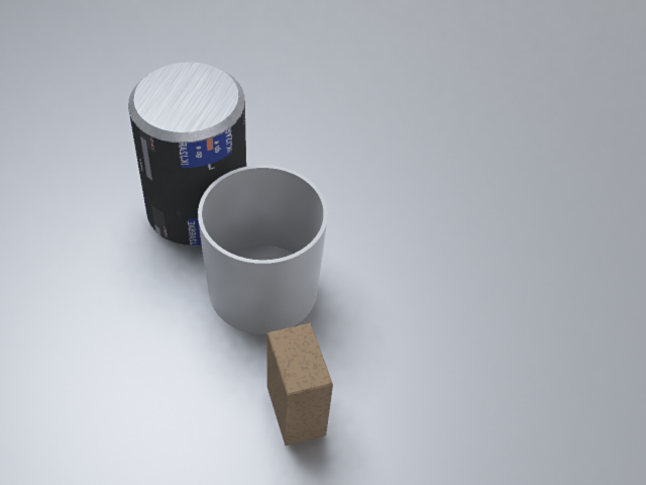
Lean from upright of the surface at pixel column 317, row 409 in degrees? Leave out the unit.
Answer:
0
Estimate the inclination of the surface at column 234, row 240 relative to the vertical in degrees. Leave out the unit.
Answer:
2
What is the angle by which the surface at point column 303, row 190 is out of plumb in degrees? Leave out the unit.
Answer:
1
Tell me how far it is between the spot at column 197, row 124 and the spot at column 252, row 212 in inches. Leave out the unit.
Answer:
3.1
